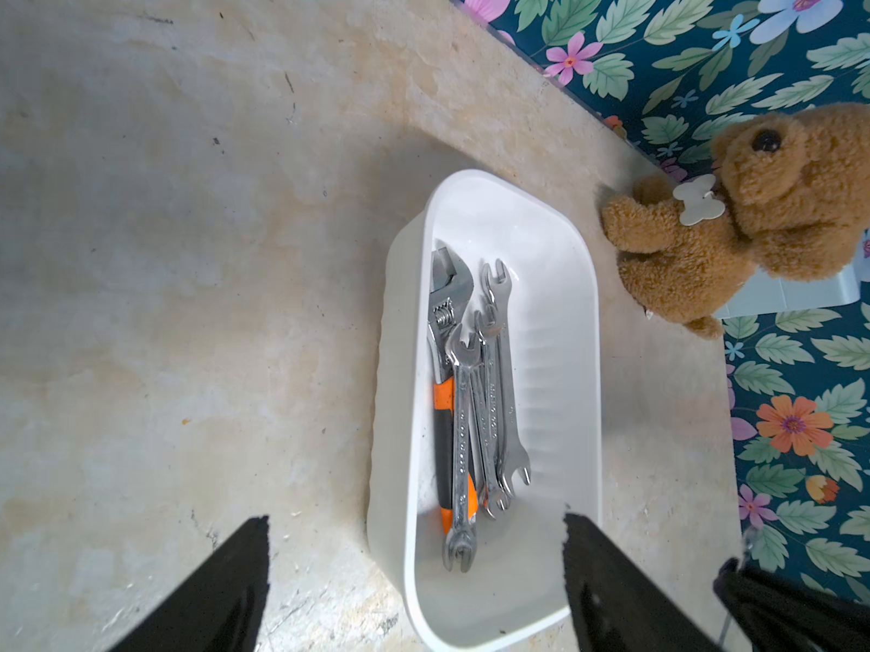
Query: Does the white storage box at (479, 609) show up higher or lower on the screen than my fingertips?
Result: lower
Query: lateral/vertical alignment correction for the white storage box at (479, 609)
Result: 29 millimeters right, 143 millimeters down
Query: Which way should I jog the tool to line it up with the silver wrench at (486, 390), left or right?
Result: right
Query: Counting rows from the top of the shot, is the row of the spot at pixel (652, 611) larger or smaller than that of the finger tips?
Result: larger
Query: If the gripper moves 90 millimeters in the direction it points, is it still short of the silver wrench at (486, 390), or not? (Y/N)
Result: Y
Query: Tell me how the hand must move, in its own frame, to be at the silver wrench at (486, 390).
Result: 43 millimeters right, 78 millimeters down, 164 millimeters forward
